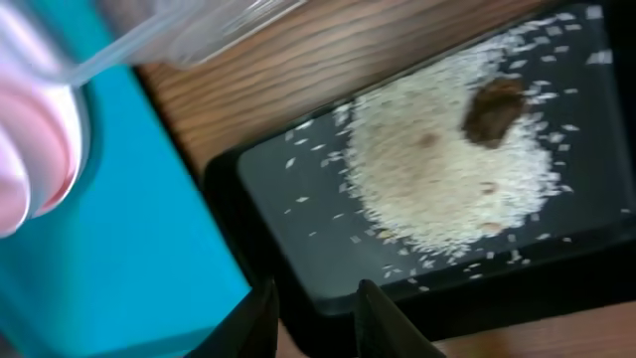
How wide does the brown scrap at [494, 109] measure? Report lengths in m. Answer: 0.028
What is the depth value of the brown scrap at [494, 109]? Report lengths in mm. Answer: 192
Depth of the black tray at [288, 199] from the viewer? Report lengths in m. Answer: 0.252
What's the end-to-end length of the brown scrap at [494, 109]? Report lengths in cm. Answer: 4.6
